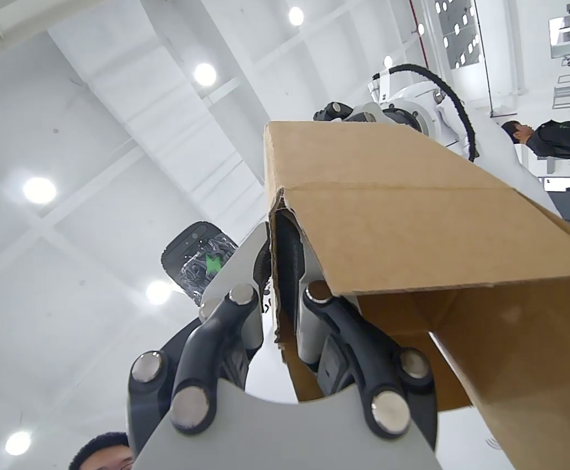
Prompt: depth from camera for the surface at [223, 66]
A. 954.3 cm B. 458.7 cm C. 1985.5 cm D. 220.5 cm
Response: B

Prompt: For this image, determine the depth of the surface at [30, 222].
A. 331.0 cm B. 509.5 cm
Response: A

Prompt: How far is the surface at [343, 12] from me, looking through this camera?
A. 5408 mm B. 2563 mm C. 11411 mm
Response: A

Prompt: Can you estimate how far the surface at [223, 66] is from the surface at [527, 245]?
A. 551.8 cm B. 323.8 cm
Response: A

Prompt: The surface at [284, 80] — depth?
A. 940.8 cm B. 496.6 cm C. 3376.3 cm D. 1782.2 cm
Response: B

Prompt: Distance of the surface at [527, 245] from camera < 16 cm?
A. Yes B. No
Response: A

